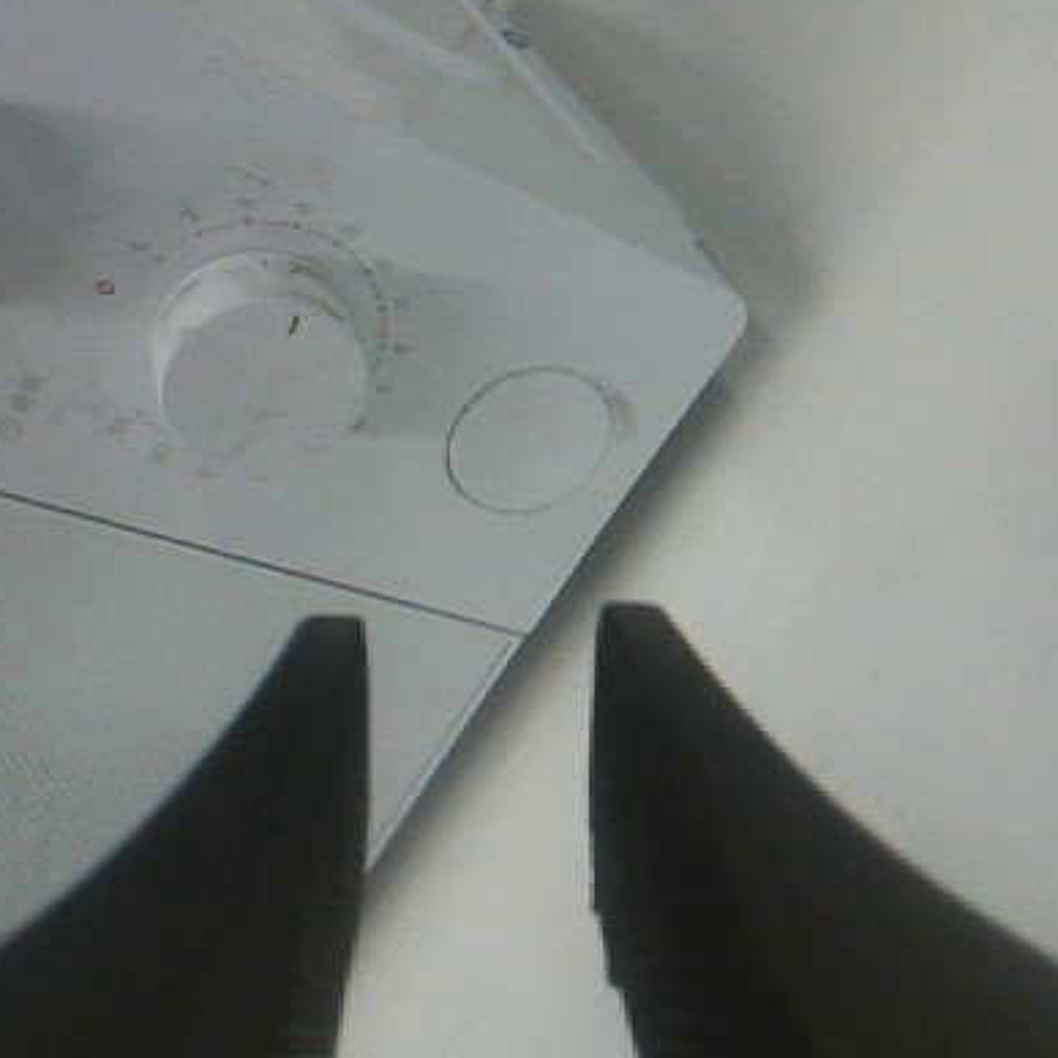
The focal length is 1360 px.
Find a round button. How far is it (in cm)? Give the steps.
Pixel: (533, 437)
Edges: (451, 440), (612, 440)
Size in the image = 612 − 451 = 161 px
Physical size ≈ 3.4 cm
Distance = focal length × physical size / size in the image = 1360 × 3.4 / 161 = 28.7 cm
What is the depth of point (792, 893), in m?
0.077
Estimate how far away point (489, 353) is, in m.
0.261
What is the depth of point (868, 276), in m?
0.280
